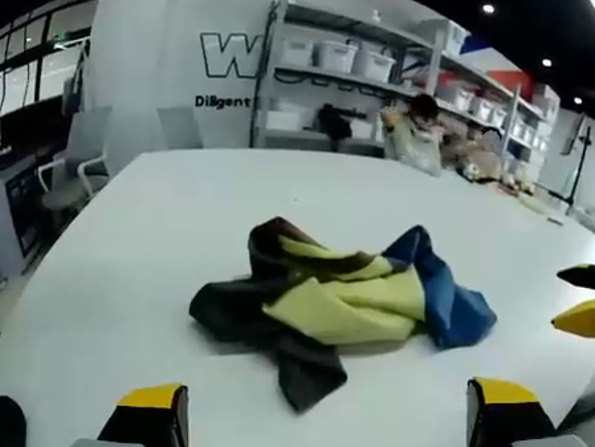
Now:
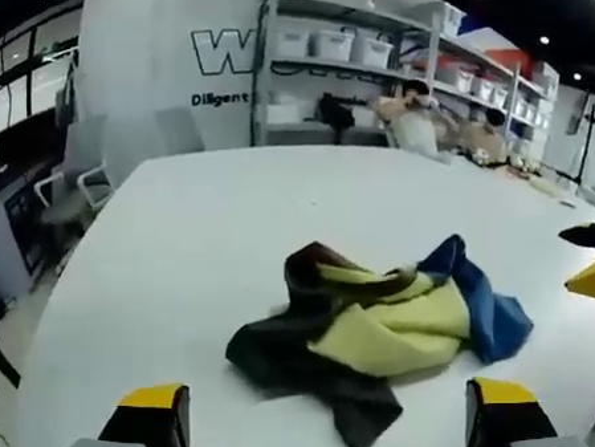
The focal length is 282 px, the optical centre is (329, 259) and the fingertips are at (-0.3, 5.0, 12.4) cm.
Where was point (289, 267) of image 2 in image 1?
[253, 237]
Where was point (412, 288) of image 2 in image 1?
[370, 269]
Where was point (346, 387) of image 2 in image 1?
[287, 343]
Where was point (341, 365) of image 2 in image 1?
[293, 329]
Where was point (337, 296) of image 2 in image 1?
[295, 268]
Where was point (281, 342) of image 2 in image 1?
[239, 302]
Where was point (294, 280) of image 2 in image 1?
[256, 248]
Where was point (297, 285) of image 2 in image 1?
[258, 252]
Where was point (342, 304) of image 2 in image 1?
[300, 276]
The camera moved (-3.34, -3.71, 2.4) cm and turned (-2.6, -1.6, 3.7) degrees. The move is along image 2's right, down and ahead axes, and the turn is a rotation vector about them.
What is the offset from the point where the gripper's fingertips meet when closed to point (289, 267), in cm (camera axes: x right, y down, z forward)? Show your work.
Same point in image 1: (253, 237)
Lens distortion: small
Corrected for the turn = (253, 237) rotated by (2.6, 1.6, -3.7) degrees = (259, 229)
Parallax in y = 229 - 267 = -38 px
Pixels from centre = 229 - 259 = -30 px
Depth = (focal length × move down - pixels from centre × move ahead) / parallax = (282 × (-3.71) - (-30) × 2.4) / (-38) = (-1046.22 - (-72)) / (-38) = -974.22 / (-38) = 25.6 cm
Right of the camera = (x - centre x) × depth / focal length = (289 - 329) × 25.6 / 282 = -3.6 cm
Down from the camera = (y - centre y) × depth / focal length = (267 - 259) × 25.6 / 282 = 0.7 cm
From the fingertips = (right, down, depth) - fingertips = (-3.6, 0.7, 25.6) - (-0.3, 5.0, 12.4) = (-3.3, -4.3, 13.2) cm
Between the fingers? no
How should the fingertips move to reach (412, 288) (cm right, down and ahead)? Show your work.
Same point in image 1: (370, 269)
Lens distortion: small
Corrected for the turn = (370, 269) rotated by (2.6, 1.6, -3.7) degrees = (378, 253)
Parallax in y = 253 - 288 = -35 px
Pixels from centre = 253 - 259 = -6 px
Depth = (focal length × move down - pixels from centre × move ahead) / parallax = (282 × (-3.71) - (-6) × 2.4) / (-35) = (-1046.22 - (-14.4)) / (-35) = -1031.82 / (-35) = 29.5 cm
Right of the camera ≈ 8.9 cm
Down from the camera ≈ 3.1 cm
From the fingertips = (right, down, depth) - fingertips = (8.9, 3.1, 29.5) - (-0.3, 5.0, 12.4) = (9.2, -1.9, 17.1) cm
Between the fingers? no
